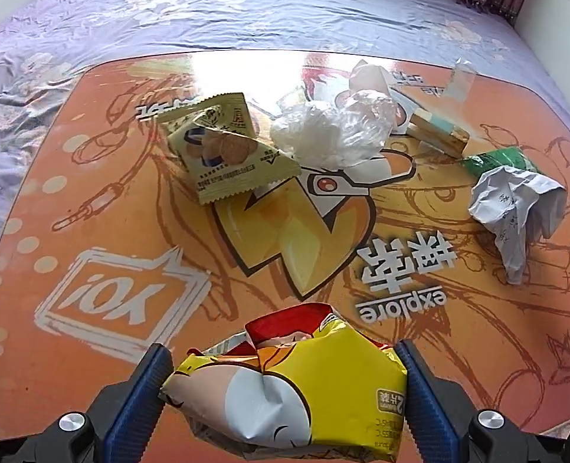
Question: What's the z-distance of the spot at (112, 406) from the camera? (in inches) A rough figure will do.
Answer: 3 in

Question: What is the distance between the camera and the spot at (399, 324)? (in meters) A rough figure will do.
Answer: 0.18 m

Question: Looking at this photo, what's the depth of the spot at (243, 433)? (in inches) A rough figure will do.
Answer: 3 in

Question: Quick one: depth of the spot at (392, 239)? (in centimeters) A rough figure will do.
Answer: 21 cm

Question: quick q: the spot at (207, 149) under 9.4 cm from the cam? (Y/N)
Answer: N

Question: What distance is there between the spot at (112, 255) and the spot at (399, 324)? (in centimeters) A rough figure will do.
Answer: 16 cm

